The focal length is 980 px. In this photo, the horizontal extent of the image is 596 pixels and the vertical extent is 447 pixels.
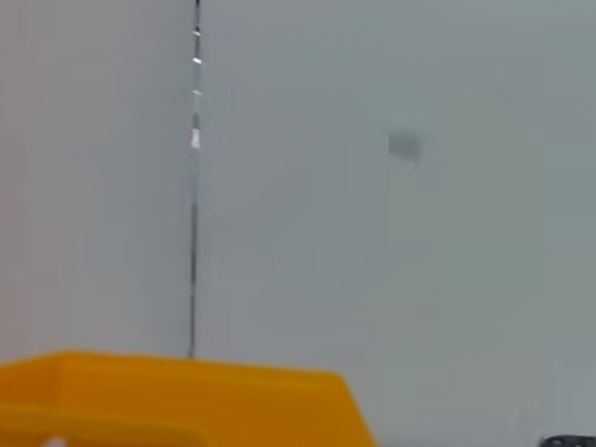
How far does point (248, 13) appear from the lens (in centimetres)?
89.0

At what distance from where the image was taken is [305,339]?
0.881 metres

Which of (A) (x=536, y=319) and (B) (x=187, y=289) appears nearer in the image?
(A) (x=536, y=319)

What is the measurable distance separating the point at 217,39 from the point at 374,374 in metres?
0.334

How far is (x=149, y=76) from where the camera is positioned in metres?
0.845

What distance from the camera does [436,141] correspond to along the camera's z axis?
82.9cm

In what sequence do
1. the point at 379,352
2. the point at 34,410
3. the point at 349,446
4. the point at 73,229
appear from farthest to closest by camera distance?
the point at 379,352 > the point at 73,229 > the point at 349,446 > the point at 34,410

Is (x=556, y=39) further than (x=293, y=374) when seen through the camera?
Yes

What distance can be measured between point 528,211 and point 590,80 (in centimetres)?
11.5

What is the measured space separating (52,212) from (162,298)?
0.558ft

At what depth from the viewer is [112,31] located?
0.796 meters

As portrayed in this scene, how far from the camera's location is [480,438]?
2.702 ft

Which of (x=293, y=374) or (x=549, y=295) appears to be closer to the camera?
(x=293, y=374)

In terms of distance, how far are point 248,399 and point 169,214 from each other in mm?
370

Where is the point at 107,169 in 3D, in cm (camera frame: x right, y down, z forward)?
(-15.3, -4.4, 79.8)

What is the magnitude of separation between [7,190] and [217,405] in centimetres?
25.1

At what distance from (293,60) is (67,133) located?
0.736 ft

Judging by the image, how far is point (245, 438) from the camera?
53.7cm

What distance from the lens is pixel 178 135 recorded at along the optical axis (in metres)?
0.892

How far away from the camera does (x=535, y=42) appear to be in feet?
2.617

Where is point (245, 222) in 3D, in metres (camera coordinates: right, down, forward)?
(-0.048, -0.001, 0.898)

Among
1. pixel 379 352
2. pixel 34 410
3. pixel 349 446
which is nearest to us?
pixel 34 410

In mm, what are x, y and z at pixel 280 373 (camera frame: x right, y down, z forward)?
(-9, 81, 534)
